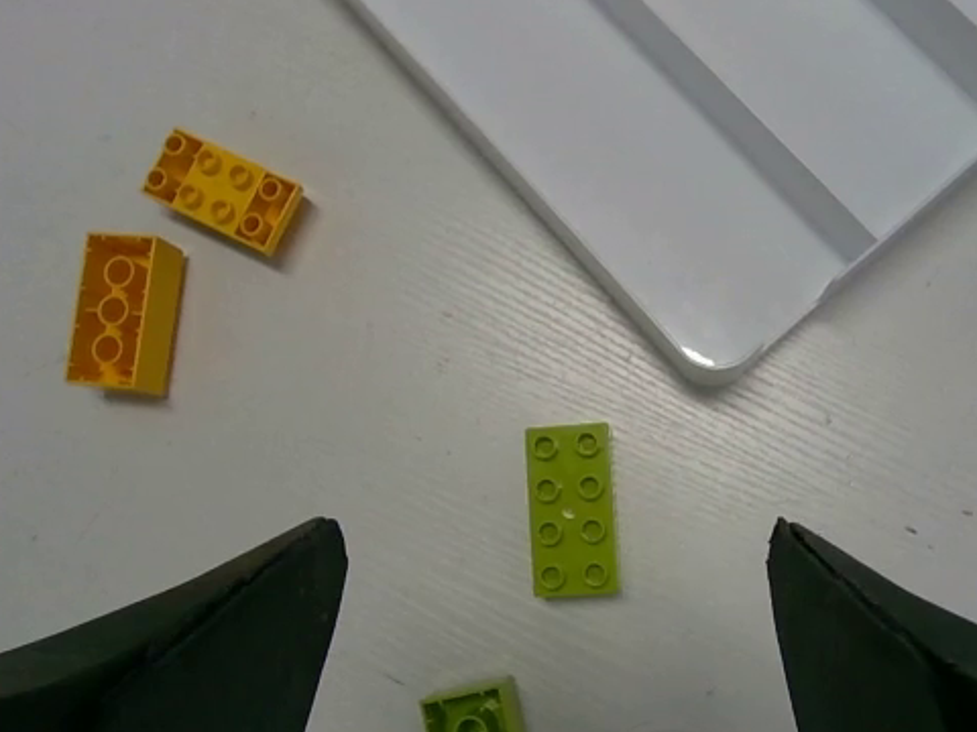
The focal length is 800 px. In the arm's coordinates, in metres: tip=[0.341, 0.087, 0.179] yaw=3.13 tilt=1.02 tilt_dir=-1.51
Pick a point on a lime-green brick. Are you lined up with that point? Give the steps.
Lime-green brick: pixel (568, 458)
Where the gripper would land if lowered straight down: (614, 549)
Gap right in the picture: about -0.017 m
Gap up in the picture: about 0.033 m
Picture right, in the arm's axes = (cos(yaw), sin(yaw)) = (cos(3.13), sin(3.13)) = (-1.000, 0.012)
Picture up, in the arm's axes = (-sin(yaw), cos(yaw)) = (-0.012, -1.000)
Move = gap right * picture right + gap up * picture up = -0.017 * (-1.000, 0.012) + 0.033 * (-0.012, -1.000) = (0.017, -0.033) m
New position = tip + move = (0.341, 0.087) + (0.017, -0.033) = (0.358, 0.054) m
Length of the move = sqrt(0.017^2 + (-0.033)^2) = 0.037 m
Lined up (within 0.02 m)? 0.037 >= 0.02, so no
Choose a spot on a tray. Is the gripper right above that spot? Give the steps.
Tray: pixel (725, 123)
Where the gripper would land if lowered straight down: (614, 549)
Gap right in the picture: about 0.043 m
Gap up in the picture: about 0.172 m
Picture right, in the arm's axes = (cos(yaw), sin(yaw)) = (cos(3.13), sin(3.13)) = (-1.000, 0.012)
Picture up, in the arm's axes = (-sin(yaw), cos(yaw)) = (-0.012, -1.000)
Move = gap right * picture right + gap up * picture up = 0.043 * (-1.000, 0.012) + 0.172 * (-0.012, -1.000) = (-0.045, -0.171) m
New position = tip + move = (0.341, 0.087) + (-0.045, -0.171) = (0.296, -0.084) m
Length of the move = sqrt((-0.045)^2 + (-0.171)^2) = 0.177 m
Lined up (within 0.02 m)? 0.177 >= 0.02, so no
